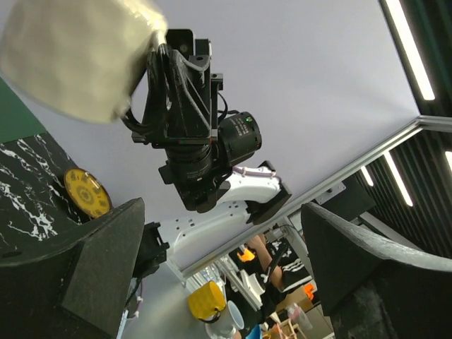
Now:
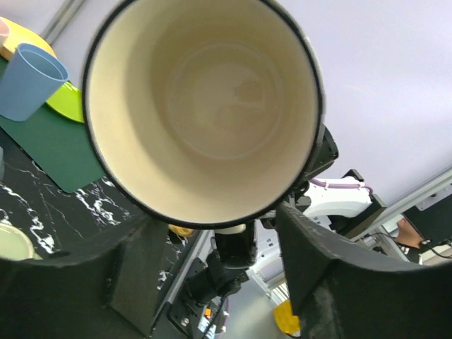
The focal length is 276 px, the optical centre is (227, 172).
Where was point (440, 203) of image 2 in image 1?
[333, 198]
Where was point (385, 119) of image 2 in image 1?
[296, 121]
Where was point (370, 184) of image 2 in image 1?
[279, 175]
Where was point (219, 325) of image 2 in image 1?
[131, 311]
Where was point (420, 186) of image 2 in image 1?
[320, 182]
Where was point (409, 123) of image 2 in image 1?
[315, 126]
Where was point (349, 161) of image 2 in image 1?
[265, 155]
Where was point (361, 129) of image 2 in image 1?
[277, 127]
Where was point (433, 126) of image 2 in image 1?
[332, 131]
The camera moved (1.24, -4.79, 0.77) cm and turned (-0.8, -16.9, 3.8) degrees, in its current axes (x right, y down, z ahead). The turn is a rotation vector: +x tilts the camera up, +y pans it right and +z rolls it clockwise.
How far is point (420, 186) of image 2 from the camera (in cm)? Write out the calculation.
Same point in image 1: (320, 182)
Lens distortion: small
Corrected for the turn = (320, 182) rotated by (0.8, 16.9, -3.8) degrees = (424, 169)
Shift in y = 169 − 186 = -17 px
Pixels from centre = 169 − 172 = -3 px
Depth = (focal length × move down − pixels from centre × move ahead) / shift = (276 × (-4.79) − (-3) × 0.77) / (-17) = (-1322.04 − (-2.31)) / (-17) = -1319.73 / (-17) = 77.6 cm
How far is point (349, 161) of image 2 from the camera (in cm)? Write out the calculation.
Same point in image 1: (265, 155)
Lens distortion: small
Corrected for the turn = (265, 155) rotated by (0.8, 16.9, -3.8) degrees = (353, 144)
Shift in y = 144 − 161 = -17 px
Pixels from centre = 144 − 172 = -28 px
Depth = (focal length × move down − pixels from centre × move ahead) / shift = (276 × (-4.79) − (-28) × 0.77) / (-17) = (-1322.04 − (-21.56)) / (-17) = -1300.48 / (-17) = 76.5 cm
